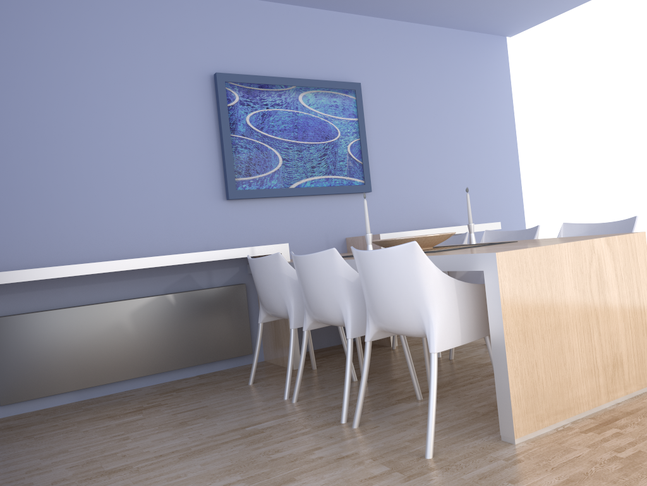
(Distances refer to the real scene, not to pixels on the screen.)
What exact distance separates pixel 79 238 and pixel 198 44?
159cm

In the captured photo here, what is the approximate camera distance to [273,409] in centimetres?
287

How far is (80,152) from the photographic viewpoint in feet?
11.6

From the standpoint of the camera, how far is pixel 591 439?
2.06 m

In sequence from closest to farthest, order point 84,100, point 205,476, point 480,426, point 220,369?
point 205,476, point 480,426, point 84,100, point 220,369

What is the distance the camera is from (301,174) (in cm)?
428

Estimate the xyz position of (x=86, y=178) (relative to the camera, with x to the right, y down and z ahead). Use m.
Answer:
(-1.50, -0.41, 3.56)

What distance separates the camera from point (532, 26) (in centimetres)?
543

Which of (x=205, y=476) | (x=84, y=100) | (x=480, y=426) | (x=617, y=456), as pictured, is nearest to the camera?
(x=617, y=456)

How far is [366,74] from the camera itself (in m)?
4.74

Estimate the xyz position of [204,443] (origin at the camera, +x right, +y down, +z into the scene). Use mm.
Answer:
(-522, 877, 2456)

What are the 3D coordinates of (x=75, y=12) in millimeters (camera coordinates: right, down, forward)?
(-1582, -1469, 3575)

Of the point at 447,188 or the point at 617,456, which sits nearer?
the point at 617,456

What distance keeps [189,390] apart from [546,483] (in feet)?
7.52

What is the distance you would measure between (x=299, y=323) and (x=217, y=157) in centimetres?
152

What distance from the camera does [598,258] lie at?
240cm

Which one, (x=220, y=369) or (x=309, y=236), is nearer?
(x=220, y=369)

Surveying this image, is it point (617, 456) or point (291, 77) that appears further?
point (291, 77)

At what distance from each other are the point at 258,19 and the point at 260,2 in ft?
0.44

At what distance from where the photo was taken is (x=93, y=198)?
357 centimetres

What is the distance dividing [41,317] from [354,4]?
326cm

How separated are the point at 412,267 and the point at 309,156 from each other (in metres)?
2.37

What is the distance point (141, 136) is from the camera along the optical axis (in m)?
3.75
